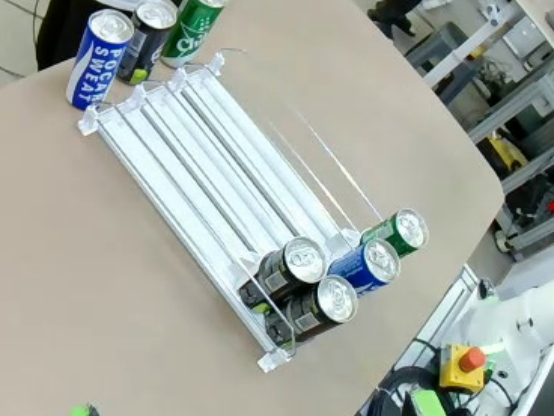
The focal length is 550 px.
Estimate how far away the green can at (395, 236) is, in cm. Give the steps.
Physical size ≈ 4.7 cm
Edge pixels: (386, 220), (406, 254)
Size in pixels = √((406 - 386)² + (254 - 220)²) = 39 px
Distance = focal length · physical size / size in pixels = 550 · 4.7 / 39 = 66.3 cm
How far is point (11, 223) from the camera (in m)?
0.57
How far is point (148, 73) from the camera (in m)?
0.69
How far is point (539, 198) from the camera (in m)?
2.35
